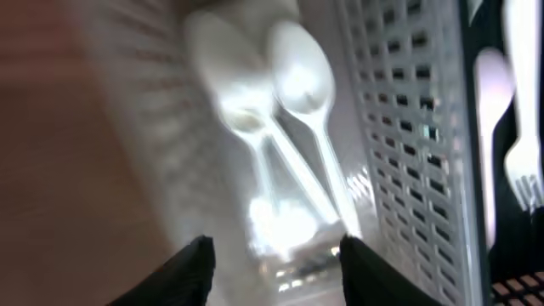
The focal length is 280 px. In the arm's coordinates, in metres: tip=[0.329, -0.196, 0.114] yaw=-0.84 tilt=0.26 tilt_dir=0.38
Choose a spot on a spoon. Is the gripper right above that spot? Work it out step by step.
Spoon: at (299, 63)
Going straight down, the gripper lands at: (258, 163)
Gap right in the picture ≈ 0.028 m
Gap up in the picture ≈ 0.073 m
Picture right, in the arm's axes = (cos(yaw), sin(yaw)) = (cos(-0.84), sin(-0.84)) = (0.667, -0.745)
Picture up, in the arm's axes = (-sin(yaw), cos(yaw)) = (0.745, 0.667)
Move = gap right * picture right + gap up * picture up = 0.028 * (0.667, -0.745) + 0.073 * (0.745, 0.667) = (0.073, 0.028) m
Target = tip + move = (0.329, -0.196) + (0.073, 0.028) = (0.402, -0.168) m
Distance to move = sqrt(0.073^2 + 0.028^2) = 0.078 m
Lined up (within 0.02 m)? 0.078 >= 0.02, so no
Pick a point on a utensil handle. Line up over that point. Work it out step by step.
Utensil handle: at (297, 166)
Going straight down, the gripper lands at: (258, 163)
Gap right in the picture ≈ 0.031 m
Gap up in the picture ≈ -0.003 m
Picture right, in the arm's axes = (cos(yaw), sin(yaw)) = (cos(-0.84), sin(-0.84)) = (0.667, -0.745)
Picture up, in the arm's axes = (-sin(yaw), cos(yaw)) = (0.745, 0.667)
Move = gap right * picture right + gap up * picture up = 0.031 * (0.667, -0.745) + (-0.003) * (0.745, 0.667) = (0.018, -0.025) m
Target = tip + move = (0.329, -0.196) + (0.018, -0.025) = (0.347, -0.221) m
Distance to move = sqrt(0.018^2 + (-0.025)^2) = 0.031 m
Lined up to begin with (within 0.02 m)? 0.031 >= 0.02, so no
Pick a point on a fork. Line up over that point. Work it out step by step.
Fork: at (525, 73)
Going straight down, the gripper lands at: (258, 163)
Gap right in the picture ≈ 0.199 m
Gap up in the picture ≈ 0.070 m
Picture right, in the arm's axes = (cos(yaw), sin(yaw)) = (cos(-0.84), sin(-0.84)) = (0.667, -0.745)
Picture up, in the arm's axes = (-sin(yaw), cos(yaw)) = (0.745, 0.667)
Move = gap right * picture right + gap up * picture up = 0.199 * (0.667, -0.745) + 0.070 * (0.745, 0.667) = (0.185, -0.102) m
Target = tip + move = (0.329, -0.196) + (0.185, -0.102) = (0.514, -0.298) m
Distance to move = sqrt(0.185^2 + (-0.102)^2) = 0.211 m
Lined up to begin with (within 0.02 m)? 0.211 >= 0.02, so no
